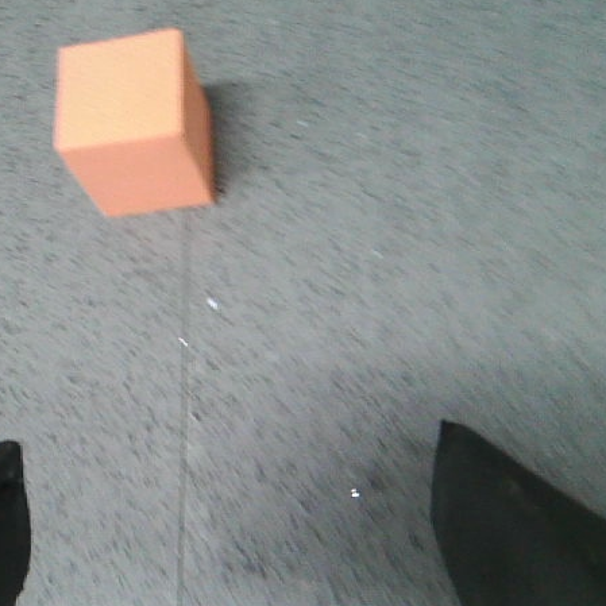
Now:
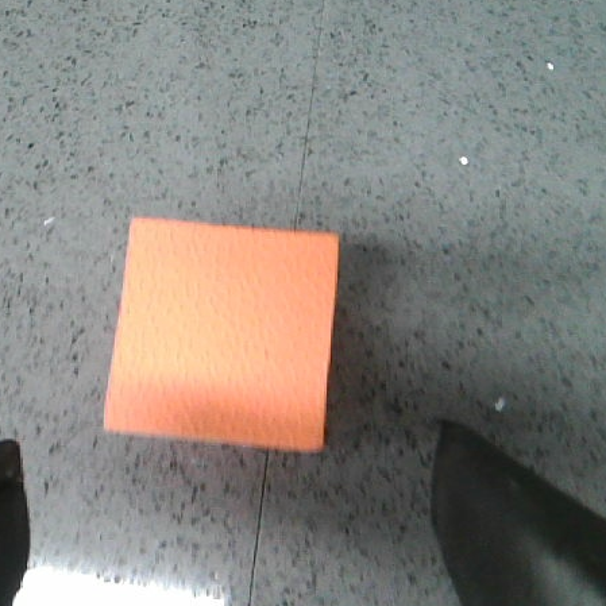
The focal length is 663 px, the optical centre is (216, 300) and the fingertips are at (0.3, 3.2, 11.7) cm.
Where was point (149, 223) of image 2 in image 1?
[70, 47]
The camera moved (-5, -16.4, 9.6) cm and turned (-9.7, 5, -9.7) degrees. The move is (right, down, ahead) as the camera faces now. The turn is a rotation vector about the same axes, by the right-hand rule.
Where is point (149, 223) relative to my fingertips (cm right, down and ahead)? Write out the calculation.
Match in image 1: (70, 47)
Lens distortion: small
Without the rotation = (70, 47) rotated by (9.7, -5, 9.7) degrees = (53, -128)
Shift in y = -128 - 223 = -351 px
Pixels from centre = -128 - 300 = -428 px
Depth = (focal length * move down - pixels from centre * move ahead) / shift = (663 * (-16.4) - (-428) * 9.6) / (-351) = (-10873.2 - (-4108.8)) / (-351) = -6764.4 / (-351) = 19.3 cm
Right of the camera = (x - centre x) * depth / focal length = (149 - 216) * 19.3 / 663 = -2.0 cm
Down from the camera = (y - centre y) * depth / focal length = (223 - 300) * 19.3 / 663 = -2.2 cm
Offset = (right, down, depth) - fingertips = (-2.0, -2.2, 19.3) - (0.3, 3.2, 11.7) = (-2.3, -5.4, 7.6) cm
Would the fingertips close on that exact spot? no
